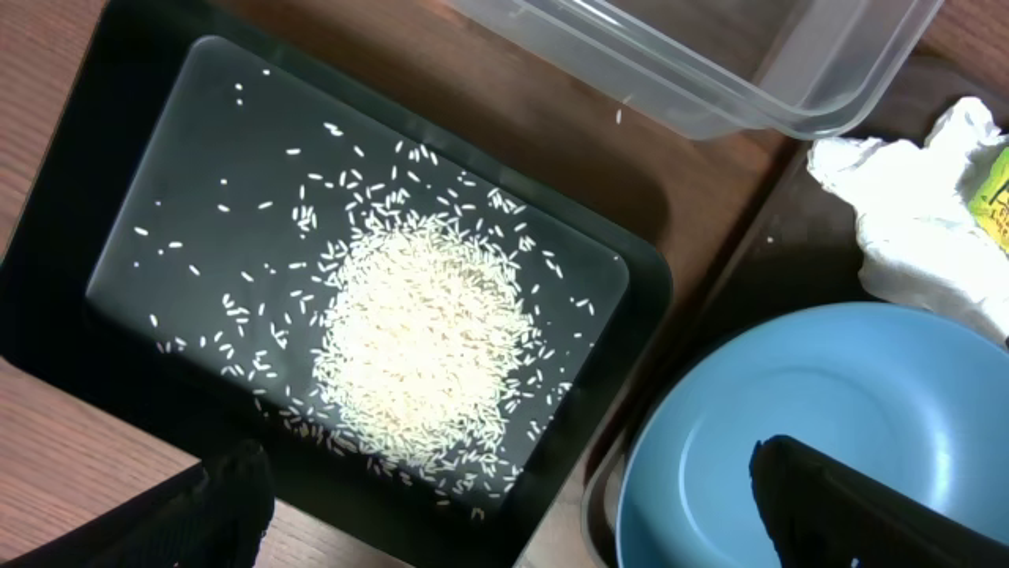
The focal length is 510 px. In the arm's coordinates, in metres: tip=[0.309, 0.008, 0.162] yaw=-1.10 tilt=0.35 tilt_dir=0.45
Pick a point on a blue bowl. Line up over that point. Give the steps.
Blue bowl: pixel (871, 379)
Spot straight below the gripper: (504, 315)
Offset right in the image: about 0.187 m
Offset up in the image: about -0.030 m
Image right, in the arm's axes = (cos(yaw), sin(yaw)) = (cos(-1.10), sin(-1.10)) = (0.454, -0.891)
Image up, in the arm's axes = (-sin(yaw), cos(yaw)) = (0.891, 0.454)
Move = offset right * image right + offset up * image up = 0.187 * (0.454, -0.891) + (-0.030) * (0.891, 0.454) = (0.058, -0.180) m
Target = tip + move = (0.309, 0.008) + (0.058, -0.180) = (0.367, -0.172) m
Distance to move = sqrt(0.058^2 + (-0.180)^2) = 0.189 m
Lined up already (within 0.02 m)? 0.189 >= 0.02, so no
